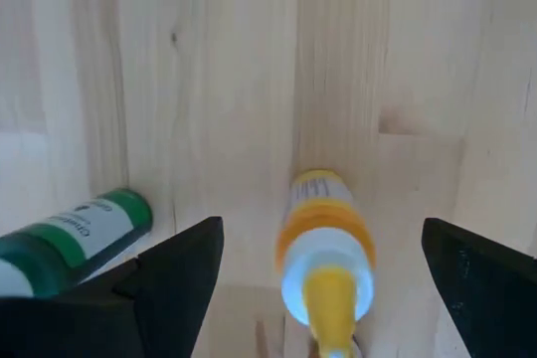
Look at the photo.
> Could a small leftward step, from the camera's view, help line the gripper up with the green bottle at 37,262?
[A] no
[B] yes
[B] yes
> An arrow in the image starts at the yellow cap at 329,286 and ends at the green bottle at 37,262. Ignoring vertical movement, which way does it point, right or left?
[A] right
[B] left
[B] left
